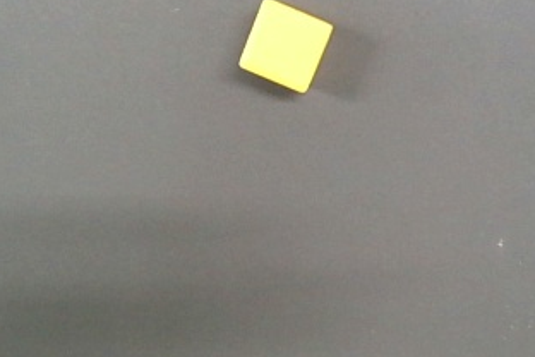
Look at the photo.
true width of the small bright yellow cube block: 0.050 m.
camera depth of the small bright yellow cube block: 0.454 m.
